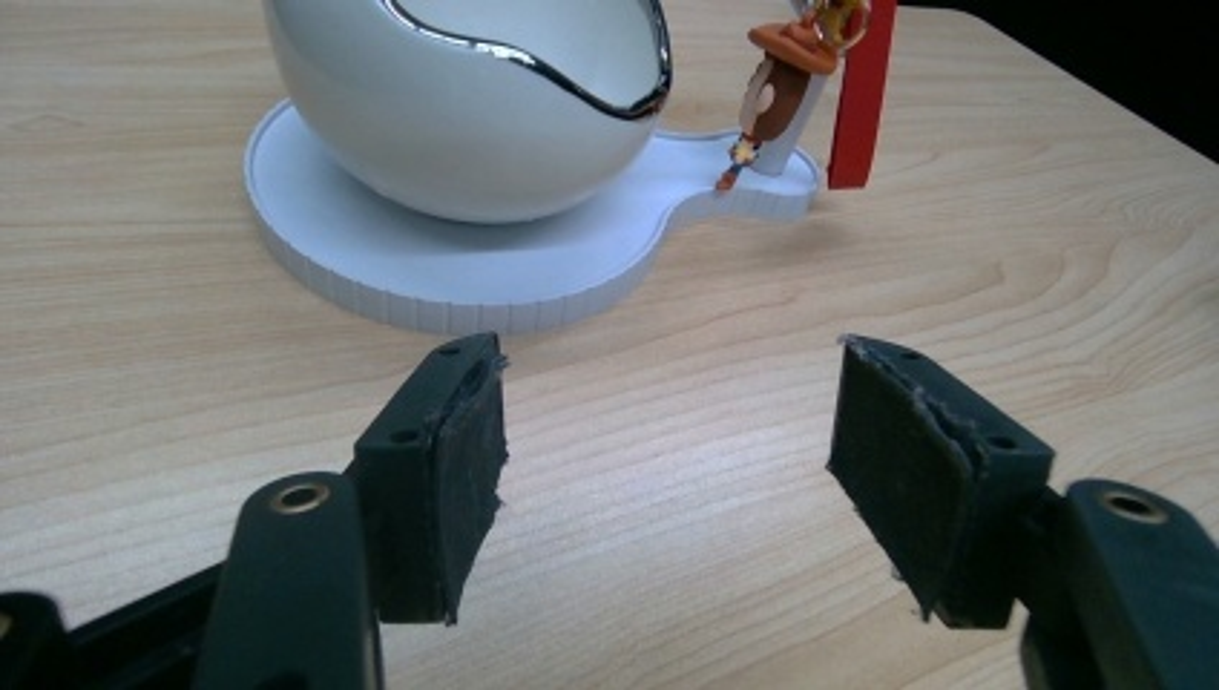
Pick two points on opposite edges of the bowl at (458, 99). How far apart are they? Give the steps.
Actual size ≈ 11.5 cm
Edge pixels: (297, 112), (659, 112)
Size in the image = 659 - 297 = 362 px
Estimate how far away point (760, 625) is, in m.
0.171
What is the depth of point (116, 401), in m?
0.175
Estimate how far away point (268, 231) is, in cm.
21.4
